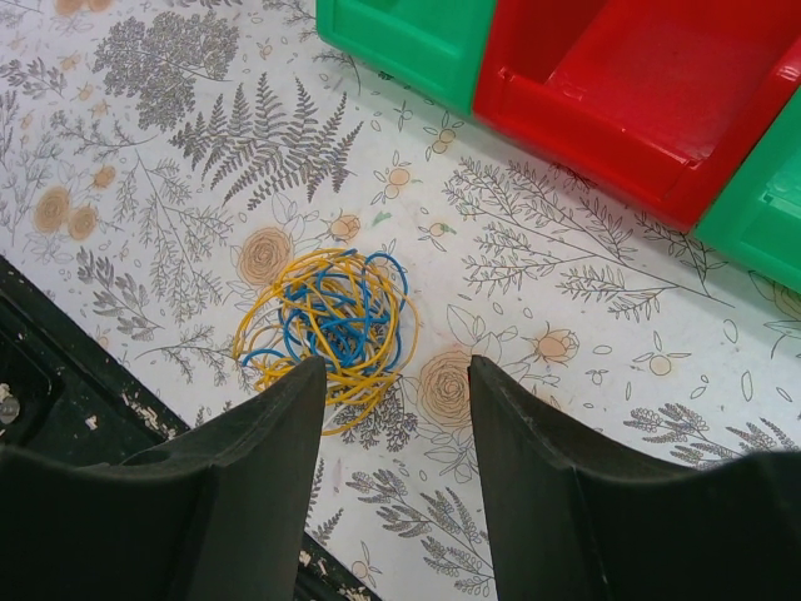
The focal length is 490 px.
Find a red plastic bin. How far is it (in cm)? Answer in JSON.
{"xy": [648, 94], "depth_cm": 25.3}
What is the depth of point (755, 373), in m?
0.213
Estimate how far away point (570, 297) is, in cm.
24.6
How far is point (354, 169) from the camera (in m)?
0.305
